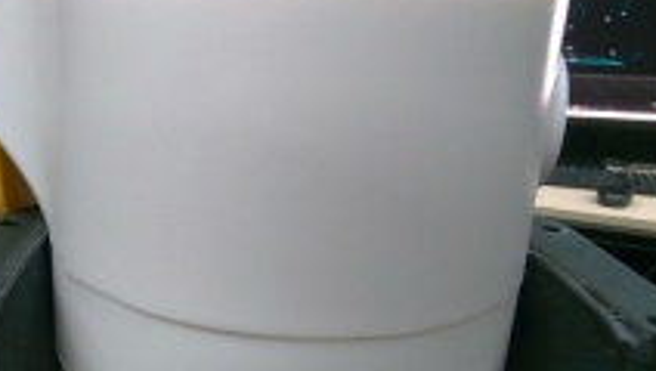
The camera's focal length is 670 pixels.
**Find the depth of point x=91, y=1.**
Along the camera's viewing axis, point x=91, y=1 is 6.1 cm out.

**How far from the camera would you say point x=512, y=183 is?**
From where the picture was taken, point x=512, y=183 is about 7.3 cm away.

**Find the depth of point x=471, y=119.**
The camera's distance to point x=471, y=119 comes out to 6.6 cm.

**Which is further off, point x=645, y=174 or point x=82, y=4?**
Comparing point x=645, y=174 with point x=82, y=4, the object at greater depth is point x=645, y=174.

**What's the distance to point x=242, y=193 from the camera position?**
The photo places point x=242, y=193 at a depth of 6.1 cm.

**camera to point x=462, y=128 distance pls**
The depth of point x=462, y=128 is 6.5 cm.

